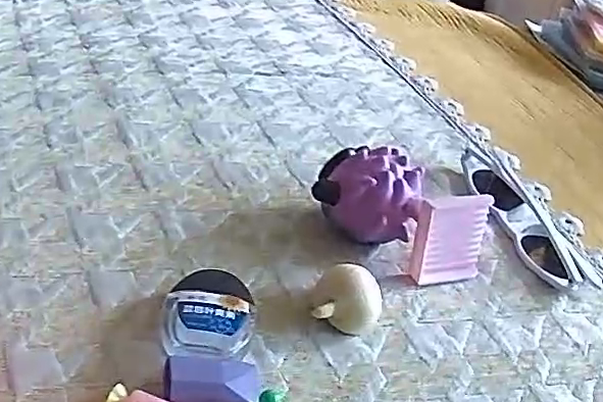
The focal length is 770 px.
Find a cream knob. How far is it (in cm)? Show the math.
Pixel: (350, 298)
Edges: (316, 282), (381, 314)
Apparent span = sqrt((381 - 316)**2 + (314 - 282)**2) = 72 px
Actual span ~ 3.2 cm
Distance from the camera = focal length * actual span / apparent span = 770 * 3.2 / 72 = 34.2 cm
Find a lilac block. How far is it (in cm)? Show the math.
Pixel: (212, 382)
Edges: (162, 375), (259, 395)
Apparent span = sqrt((259 - 162)**2 + (395 - 375)**2) = 99 px
Actual span ~ 3.8 cm
Distance from the camera = focal length * actual span / apparent span = 770 * 3.8 / 99 = 29.6 cm
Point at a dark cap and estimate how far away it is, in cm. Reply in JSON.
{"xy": [211, 282], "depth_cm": 33.1}
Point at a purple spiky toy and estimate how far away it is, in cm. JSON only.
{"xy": [370, 193], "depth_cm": 35.4}
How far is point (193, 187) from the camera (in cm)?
40.7
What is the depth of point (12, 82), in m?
0.480
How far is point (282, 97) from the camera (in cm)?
49.4
